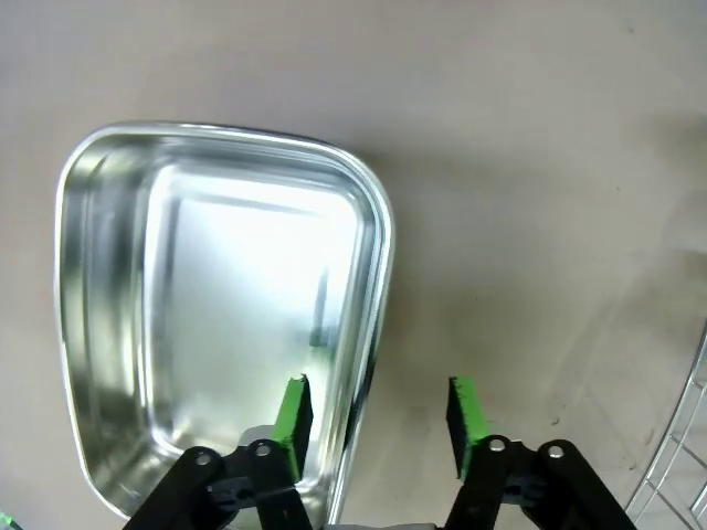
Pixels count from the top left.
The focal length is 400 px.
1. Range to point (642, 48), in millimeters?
about 141 millimeters
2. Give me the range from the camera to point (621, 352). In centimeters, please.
about 17.3 centimeters
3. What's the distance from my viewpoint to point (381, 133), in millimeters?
about 163 millimeters
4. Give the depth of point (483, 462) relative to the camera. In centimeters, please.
about 9.2 centimeters
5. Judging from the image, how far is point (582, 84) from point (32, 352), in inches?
about 13.9 inches
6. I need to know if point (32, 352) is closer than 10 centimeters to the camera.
no
